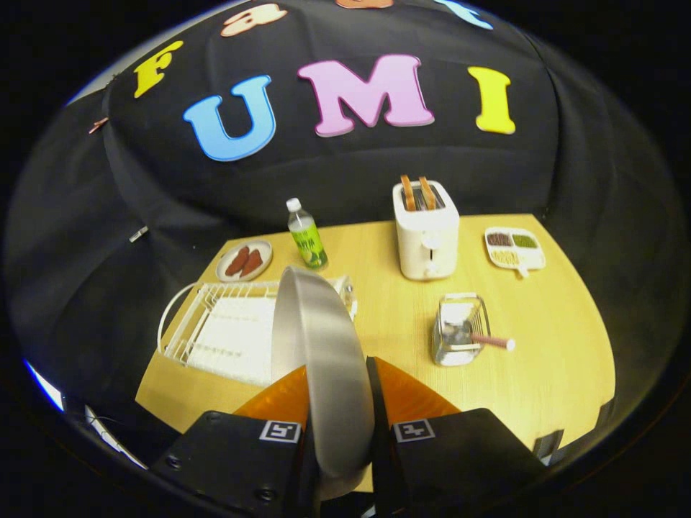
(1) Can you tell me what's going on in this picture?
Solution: A gripper holds a shiny metal vessel over a light wooden table set with a dish rack, a bottle, a toaster with bread in it, a plate of food and a divided tray, in front of a black curtain with colourful letters.
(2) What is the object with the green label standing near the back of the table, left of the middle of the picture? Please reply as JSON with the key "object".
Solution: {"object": "plastic bottle"}
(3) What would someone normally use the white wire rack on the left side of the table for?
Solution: Drying washed dishes
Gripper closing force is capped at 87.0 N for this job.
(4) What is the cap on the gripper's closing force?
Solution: 87.0 N
(5) Is it more than 44 cm from the camera to the small round dish near <244, 260>? Write 1 for yes and 0 for no.
Solution: 1
(6) How far is the divided white tray near <515, 249> away from the white two-slot toaster near <426, 234>?
Solution: 27.1 cm
